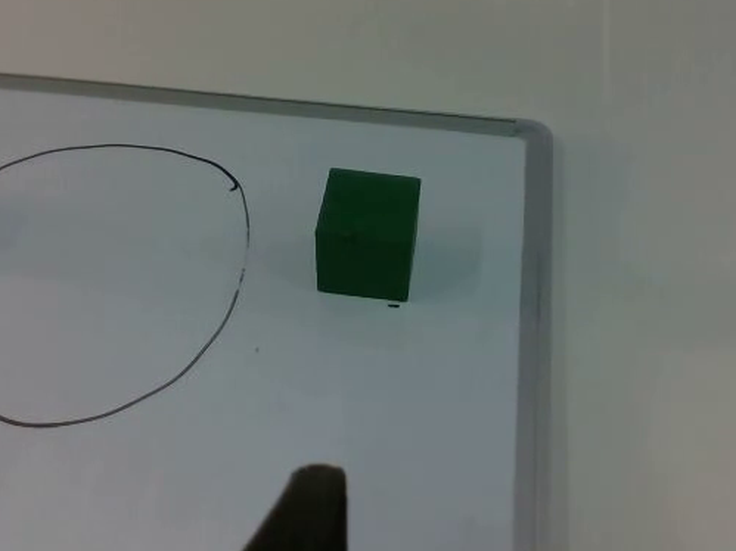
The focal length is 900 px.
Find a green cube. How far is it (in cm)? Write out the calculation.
Location: (369, 233)
Edge pixels: (358, 295), (373, 172)
Size in the image = √((373 − 358)² + (295 − 172)²) = 124 px
True size ≈ 6.6 cm
Distance = focal length × true size ÷ size in the image = 900 × 6.6 ÷ 124 = 47.9 cm
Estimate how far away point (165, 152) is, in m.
0.560
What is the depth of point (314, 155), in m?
0.560
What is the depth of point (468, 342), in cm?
46.3
